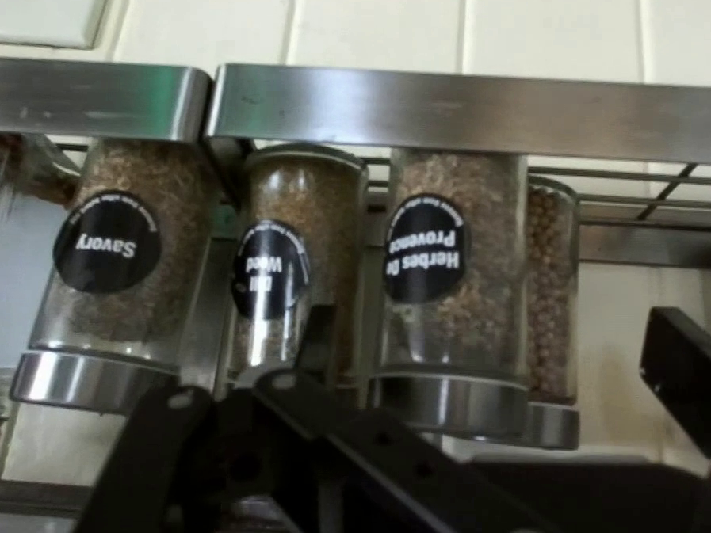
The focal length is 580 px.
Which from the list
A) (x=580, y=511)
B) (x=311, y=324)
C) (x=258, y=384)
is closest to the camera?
(x=580, y=511)

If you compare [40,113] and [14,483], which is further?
[14,483]

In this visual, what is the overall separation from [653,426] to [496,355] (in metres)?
0.11

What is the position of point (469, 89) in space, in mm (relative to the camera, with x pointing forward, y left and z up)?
(168, -33, 52)

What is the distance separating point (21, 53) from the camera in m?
0.29

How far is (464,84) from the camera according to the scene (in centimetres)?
16.8

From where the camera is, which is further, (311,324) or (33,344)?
(33,344)

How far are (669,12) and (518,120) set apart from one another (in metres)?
0.16

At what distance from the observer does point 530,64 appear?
26.3 centimetres

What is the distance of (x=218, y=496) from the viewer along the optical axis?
0.377ft

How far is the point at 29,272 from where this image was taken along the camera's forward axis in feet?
0.65

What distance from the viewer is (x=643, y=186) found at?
218 mm

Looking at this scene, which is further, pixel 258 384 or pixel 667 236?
pixel 667 236

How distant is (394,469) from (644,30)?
0.26m

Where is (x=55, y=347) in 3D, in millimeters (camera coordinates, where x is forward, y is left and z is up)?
(164, 82, -22)

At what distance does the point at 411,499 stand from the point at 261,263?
11.5 cm

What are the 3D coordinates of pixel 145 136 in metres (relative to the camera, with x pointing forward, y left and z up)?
(0.168, 0.060, 0.037)

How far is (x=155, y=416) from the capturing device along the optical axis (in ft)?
0.34

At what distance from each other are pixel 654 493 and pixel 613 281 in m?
0.17

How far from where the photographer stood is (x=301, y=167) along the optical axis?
0.613 ft

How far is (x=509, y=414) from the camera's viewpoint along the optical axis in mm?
152

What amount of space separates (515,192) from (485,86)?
3.2 cm

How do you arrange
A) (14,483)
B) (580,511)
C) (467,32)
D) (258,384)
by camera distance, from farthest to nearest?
1. (467,32)
2. (14,483)
3. (258,384)
4. (580,511)
